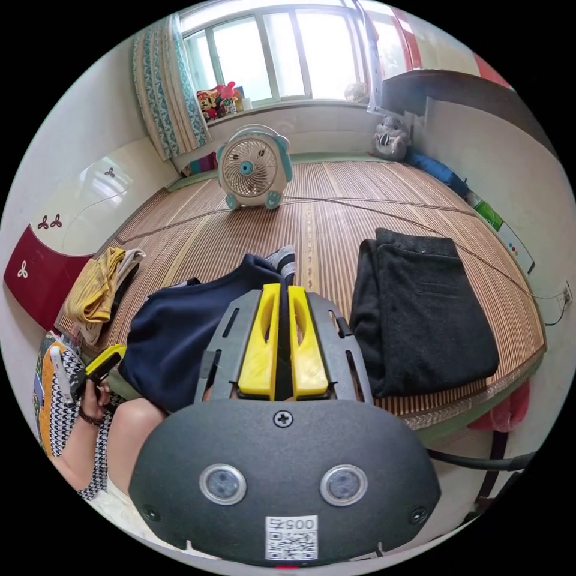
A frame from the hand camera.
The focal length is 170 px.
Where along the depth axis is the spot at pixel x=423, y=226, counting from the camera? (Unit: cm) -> roughly 47.4 centimetres
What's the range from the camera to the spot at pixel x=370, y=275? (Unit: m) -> roughly 0.365 metres
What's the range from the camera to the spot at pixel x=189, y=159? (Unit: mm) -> roughly 1292 millimetres
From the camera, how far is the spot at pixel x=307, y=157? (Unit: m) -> roughly 1.174 metres
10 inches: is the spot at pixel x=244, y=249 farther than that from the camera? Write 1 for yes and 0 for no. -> 1
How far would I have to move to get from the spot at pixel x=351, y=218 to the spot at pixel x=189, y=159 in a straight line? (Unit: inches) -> roughly 75.1 inches
